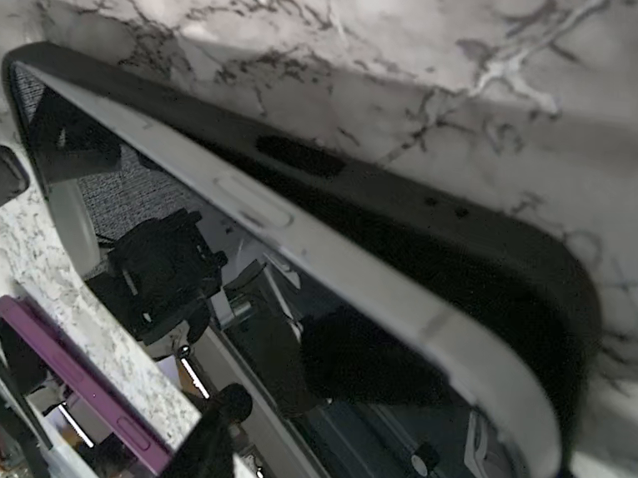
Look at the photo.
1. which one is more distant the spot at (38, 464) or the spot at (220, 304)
The spot at (38, 464).
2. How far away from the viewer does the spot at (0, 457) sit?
47.7 cm.
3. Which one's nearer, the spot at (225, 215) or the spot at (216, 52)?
The spot at (225, 215).
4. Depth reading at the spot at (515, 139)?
7.6 cm.
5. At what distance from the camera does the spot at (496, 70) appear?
7.2 cm.
